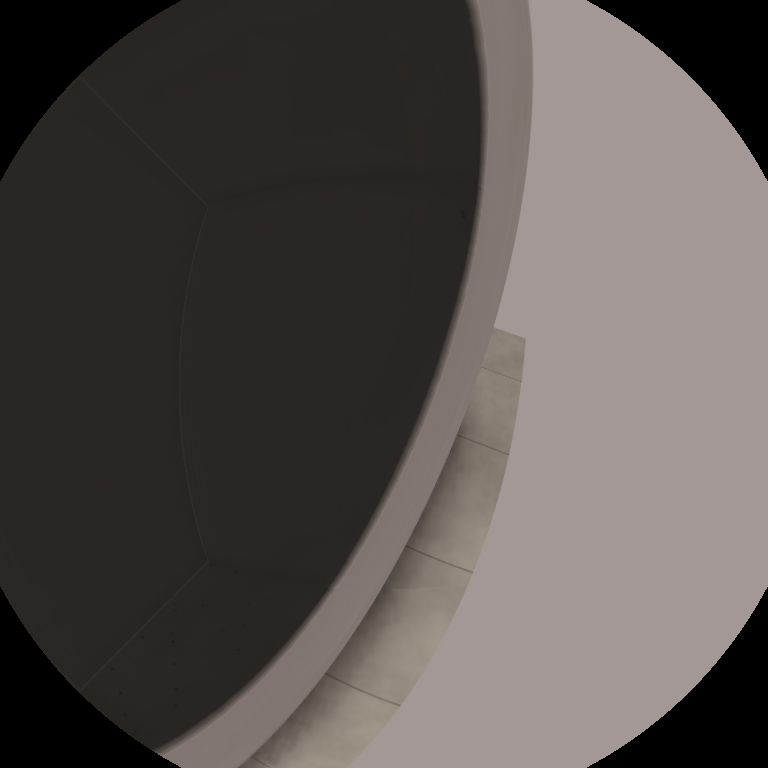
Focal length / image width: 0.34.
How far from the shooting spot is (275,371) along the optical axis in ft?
0.282

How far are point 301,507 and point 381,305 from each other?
0.126m

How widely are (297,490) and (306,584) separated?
0.149 m

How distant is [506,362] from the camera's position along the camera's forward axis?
55.30 inches

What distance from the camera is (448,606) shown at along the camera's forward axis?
1.849 ft

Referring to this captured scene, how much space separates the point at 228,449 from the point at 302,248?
0.233ft

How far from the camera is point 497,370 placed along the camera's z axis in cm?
134.9

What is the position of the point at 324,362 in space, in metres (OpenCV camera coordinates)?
(-0.026, -0.009, 0.113)

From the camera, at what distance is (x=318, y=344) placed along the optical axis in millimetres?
104

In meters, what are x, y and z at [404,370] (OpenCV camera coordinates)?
(0.018, -0.012, 0.230)

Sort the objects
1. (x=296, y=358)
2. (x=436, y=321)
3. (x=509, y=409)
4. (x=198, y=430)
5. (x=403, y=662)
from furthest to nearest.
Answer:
(x=509, y=409) → (x=403, y=662) → (x=436, y=321) → (x=296, y=358) → (x=198, y=430)

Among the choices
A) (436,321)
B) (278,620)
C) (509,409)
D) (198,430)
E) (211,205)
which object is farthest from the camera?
(509,409)

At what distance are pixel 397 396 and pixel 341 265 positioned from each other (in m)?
0.156

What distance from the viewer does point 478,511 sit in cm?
79.7

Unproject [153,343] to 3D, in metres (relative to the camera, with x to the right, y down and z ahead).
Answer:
(-0.052, -0.009, 0.042)

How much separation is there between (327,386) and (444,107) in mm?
211

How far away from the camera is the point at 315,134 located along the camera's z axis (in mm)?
54

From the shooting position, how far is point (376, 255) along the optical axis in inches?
4.66

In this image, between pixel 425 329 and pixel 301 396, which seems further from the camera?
pixel 425 329

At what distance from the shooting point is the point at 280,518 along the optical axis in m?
0.118

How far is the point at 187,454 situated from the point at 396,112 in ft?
0.537

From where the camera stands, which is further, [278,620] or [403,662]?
[403,662]

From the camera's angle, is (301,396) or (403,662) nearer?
(301,396)
